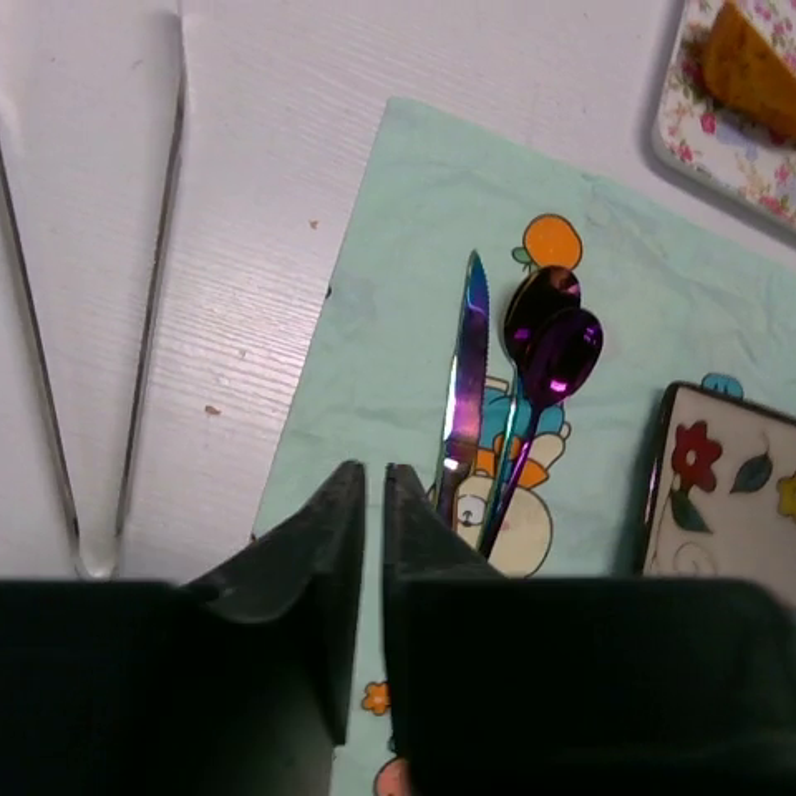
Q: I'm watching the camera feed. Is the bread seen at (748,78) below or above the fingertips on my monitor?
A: above
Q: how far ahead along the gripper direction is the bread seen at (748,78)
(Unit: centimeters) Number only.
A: 30.0
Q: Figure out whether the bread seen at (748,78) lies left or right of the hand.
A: right
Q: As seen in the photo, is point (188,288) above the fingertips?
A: yes
